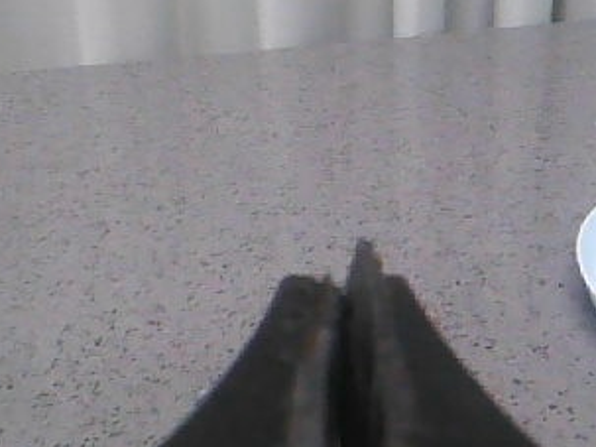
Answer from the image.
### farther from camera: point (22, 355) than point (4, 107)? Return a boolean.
false

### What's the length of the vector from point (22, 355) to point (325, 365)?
approximately 0.331 metres

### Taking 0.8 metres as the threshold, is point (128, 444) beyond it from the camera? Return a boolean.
false

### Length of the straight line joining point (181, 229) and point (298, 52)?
approximately 0.278 metres

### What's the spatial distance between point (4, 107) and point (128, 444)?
approximately 0.360 metres

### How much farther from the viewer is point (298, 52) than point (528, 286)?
approximately 0.298 metres

